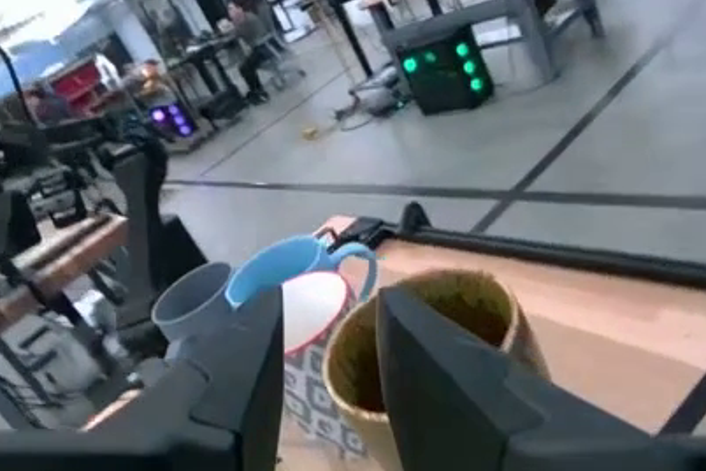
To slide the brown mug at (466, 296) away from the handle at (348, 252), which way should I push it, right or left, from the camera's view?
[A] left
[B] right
B
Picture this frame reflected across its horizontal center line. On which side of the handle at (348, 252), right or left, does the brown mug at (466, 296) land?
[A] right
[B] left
A
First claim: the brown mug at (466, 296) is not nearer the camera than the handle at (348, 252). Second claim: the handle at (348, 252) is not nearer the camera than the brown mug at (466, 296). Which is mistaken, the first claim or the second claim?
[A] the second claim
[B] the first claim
B
